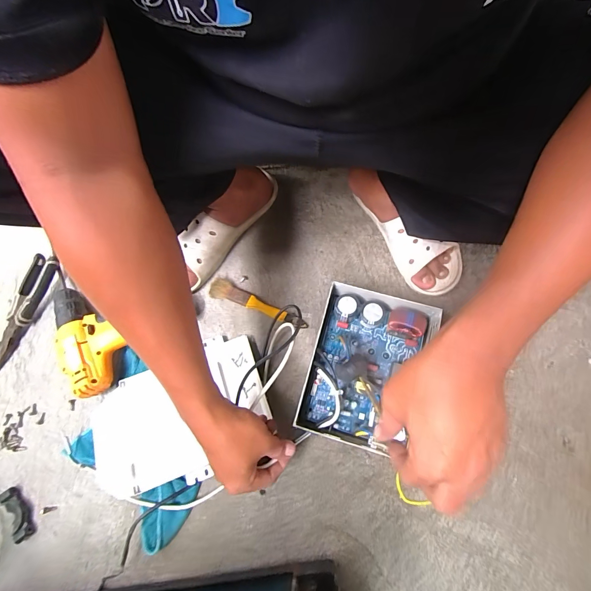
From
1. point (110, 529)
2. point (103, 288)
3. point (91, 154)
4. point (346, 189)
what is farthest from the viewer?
point (346, 189)

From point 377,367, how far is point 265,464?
0.19 m

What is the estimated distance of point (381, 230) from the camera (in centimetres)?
54.6

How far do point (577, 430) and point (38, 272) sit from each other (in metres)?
0.88

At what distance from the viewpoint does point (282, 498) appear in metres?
0.46

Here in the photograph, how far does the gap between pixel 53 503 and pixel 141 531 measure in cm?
13.9

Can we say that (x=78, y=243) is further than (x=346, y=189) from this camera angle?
No

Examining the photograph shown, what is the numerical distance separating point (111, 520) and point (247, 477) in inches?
10.06

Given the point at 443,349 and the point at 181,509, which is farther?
the point at 181,509

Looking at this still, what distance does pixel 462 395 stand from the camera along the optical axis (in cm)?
24.0

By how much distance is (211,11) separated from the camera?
19.1cm

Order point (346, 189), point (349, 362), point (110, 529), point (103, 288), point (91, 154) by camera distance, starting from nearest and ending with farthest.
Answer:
point (91, 154), point (103, 288), point (349, 362), point (110, 529), point (346, 189)

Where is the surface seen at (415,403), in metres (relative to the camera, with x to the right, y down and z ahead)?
(0.094, 0.083, 0.252)

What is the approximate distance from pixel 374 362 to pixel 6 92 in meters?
0.45

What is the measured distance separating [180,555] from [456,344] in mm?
467

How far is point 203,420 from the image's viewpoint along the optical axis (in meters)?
0.33

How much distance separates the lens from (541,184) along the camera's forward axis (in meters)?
0.23

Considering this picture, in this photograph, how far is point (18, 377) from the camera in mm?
526

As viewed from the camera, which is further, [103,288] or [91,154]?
[103,288]

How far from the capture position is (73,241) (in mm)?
242

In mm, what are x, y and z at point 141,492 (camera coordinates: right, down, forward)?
(-206, 262, 446)

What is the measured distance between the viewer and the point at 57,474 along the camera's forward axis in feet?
1.58

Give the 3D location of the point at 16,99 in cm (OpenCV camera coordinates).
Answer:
(-16.4, -11.6, 18.9)
